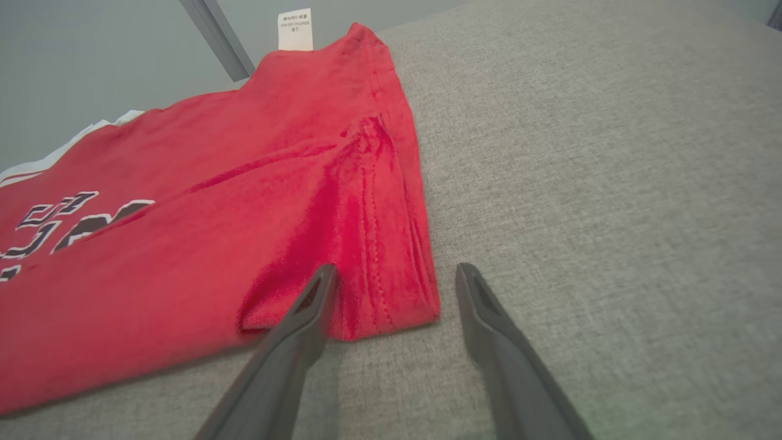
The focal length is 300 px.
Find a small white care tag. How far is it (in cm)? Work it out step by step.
Pixel: (294, 22)
Endpoints: (278, 30), (311, 29)
Span in pixels = √((311 - 278)² + (30 - 29)²) = 33 px
Physical span ≈ 2.5 cm
Distance = focal length × physical span / span in pixels = 300 × 2.5 / 33 = 22.7 cm
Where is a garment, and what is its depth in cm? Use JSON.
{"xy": [172, 233], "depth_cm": 12.5}
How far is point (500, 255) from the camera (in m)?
0.101
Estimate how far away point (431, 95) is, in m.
0.168
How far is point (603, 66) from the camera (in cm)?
15.2
